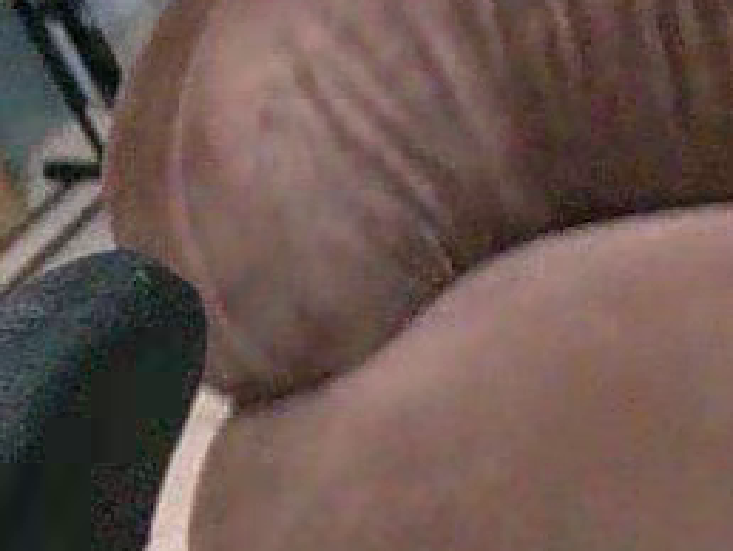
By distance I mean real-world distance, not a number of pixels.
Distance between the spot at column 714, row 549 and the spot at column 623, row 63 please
0.41 m
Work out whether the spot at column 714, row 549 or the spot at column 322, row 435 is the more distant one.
The spot at column 322, row 435
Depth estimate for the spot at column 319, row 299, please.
0.91 m
